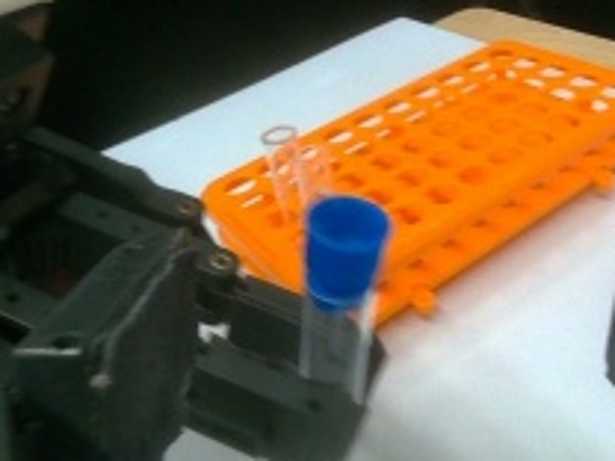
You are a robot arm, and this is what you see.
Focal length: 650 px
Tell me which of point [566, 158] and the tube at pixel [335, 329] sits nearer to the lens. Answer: the tube at pixel [335, 329]
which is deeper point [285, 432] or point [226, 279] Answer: point [226, 279]
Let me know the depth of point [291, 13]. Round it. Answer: about 1.23 m
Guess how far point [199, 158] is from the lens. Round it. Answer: about 0.49 m
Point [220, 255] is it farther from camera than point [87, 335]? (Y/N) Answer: Y
